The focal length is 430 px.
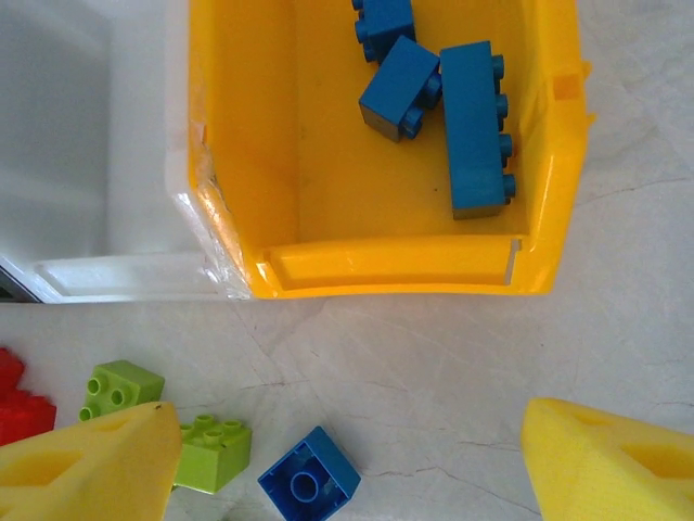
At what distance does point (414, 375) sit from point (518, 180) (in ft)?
0.317

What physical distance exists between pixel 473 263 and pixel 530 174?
0.036m

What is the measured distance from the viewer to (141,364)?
0.239 metres

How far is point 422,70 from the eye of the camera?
16.8 cm

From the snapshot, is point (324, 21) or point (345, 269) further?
point (324, 21)

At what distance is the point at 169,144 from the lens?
146 millimetres

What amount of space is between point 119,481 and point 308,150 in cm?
17.0

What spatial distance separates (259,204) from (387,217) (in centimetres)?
6.2

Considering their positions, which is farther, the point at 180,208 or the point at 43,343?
the point at 43,343

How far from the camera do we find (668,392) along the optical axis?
6.67 inches

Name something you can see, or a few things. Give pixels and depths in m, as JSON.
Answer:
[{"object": "yellow bin", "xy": [233, 142], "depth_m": 0.154}]

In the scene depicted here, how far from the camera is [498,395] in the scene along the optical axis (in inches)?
7.36

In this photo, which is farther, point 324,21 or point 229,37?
point 324,21

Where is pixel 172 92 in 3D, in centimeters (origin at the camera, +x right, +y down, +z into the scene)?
(-5.9, -5.9, 14.7)

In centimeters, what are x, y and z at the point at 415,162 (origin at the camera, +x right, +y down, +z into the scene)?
(3.4, -4.6, 19.8)

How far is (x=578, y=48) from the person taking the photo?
0.113m

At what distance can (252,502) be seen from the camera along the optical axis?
21.7 cm

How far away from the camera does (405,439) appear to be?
197mm
